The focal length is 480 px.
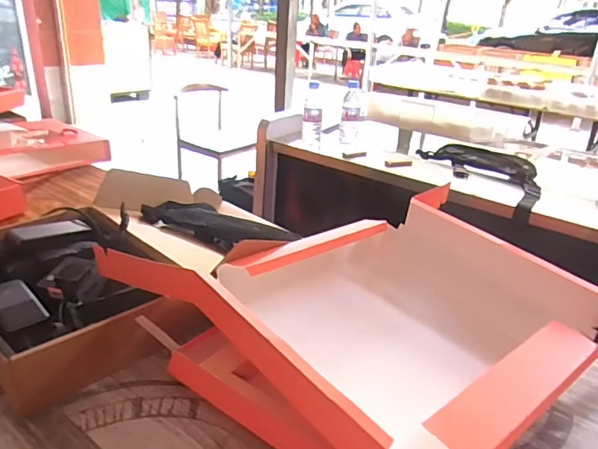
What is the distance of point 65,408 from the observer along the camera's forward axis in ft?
1.87

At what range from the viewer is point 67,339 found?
0.56m

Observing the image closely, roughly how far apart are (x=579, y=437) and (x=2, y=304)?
769 millimetres

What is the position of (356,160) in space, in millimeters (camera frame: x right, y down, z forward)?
(164, -180, 1347)

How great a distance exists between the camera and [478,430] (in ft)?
1.52

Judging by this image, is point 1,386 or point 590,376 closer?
point 1,386

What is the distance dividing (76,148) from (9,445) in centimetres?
104.8

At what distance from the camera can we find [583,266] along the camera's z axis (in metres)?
1.03

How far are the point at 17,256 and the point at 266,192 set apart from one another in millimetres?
848

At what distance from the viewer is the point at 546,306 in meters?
0.68

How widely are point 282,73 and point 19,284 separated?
6.986 feet

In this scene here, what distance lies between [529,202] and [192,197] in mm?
760

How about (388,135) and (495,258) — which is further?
(388,135)

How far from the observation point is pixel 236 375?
60.2 centimetres

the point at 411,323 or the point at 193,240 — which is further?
the point at 193,240

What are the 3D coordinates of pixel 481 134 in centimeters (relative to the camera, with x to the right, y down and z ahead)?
(60.5, -29.8, 157.7)

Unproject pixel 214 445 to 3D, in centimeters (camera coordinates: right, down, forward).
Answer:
(-9.5, 25.0, 53.9)

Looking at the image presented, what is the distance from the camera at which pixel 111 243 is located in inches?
32.75

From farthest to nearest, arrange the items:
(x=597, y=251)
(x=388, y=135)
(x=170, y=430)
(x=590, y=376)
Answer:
(x=388, y=135) > (x=597, y=251) > (x=590, y=376) > (x=170, y=430)

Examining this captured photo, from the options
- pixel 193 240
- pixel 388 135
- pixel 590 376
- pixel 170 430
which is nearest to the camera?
pixel 170 430

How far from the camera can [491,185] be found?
1.17m

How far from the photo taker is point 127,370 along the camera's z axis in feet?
2.08

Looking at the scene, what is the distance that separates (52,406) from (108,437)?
91 mm
